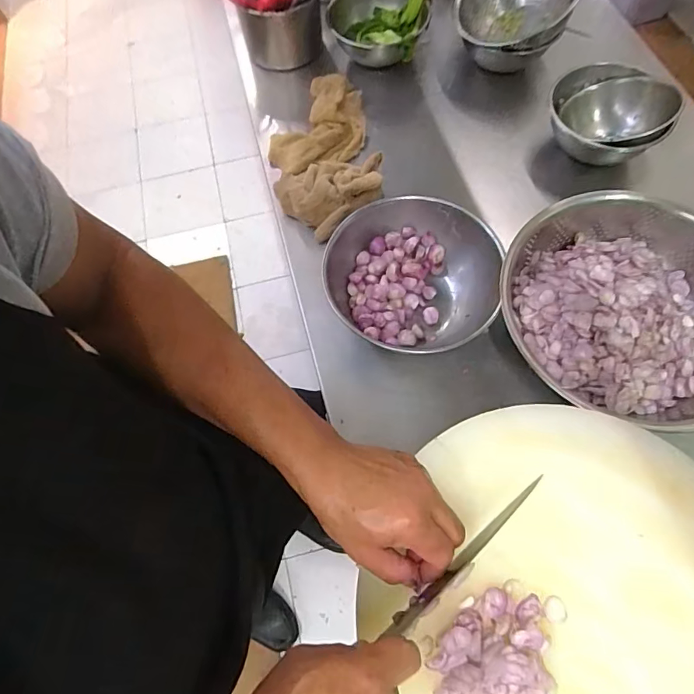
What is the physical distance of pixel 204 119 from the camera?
2.260m

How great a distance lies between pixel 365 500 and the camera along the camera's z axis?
1.185 ft

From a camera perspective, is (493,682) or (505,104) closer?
(493,682)

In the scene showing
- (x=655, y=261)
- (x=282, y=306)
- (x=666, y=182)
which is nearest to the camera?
(x=655, y=261)

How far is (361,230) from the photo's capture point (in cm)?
66.0

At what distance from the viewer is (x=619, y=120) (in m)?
0.717

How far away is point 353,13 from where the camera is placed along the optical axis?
86.2cm

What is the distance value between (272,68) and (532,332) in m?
0.703

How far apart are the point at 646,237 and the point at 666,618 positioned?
46.0 cm

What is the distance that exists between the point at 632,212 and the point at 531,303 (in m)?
0.240

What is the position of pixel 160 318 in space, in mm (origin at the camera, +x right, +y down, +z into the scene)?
(-152, -23, 384)

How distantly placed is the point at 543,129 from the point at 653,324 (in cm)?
39.2

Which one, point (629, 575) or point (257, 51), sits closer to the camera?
point (629, 575)

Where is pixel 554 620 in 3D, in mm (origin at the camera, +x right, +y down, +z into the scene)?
(175, 231, 397)

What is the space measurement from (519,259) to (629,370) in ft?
0.594

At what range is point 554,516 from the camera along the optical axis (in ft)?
1.412

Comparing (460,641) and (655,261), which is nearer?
(460,641)

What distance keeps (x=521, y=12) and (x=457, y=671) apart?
96.7 cm

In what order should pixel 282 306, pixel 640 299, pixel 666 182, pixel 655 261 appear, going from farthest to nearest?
pixel 282 306 > pixel 666 182 > pixel 655 261 > pixel 640 299

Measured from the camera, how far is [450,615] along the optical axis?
0.396 m

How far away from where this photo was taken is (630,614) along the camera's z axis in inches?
15.59

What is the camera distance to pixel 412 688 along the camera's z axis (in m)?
0.383

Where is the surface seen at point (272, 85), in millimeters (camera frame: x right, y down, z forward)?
(-144, -507, 912)
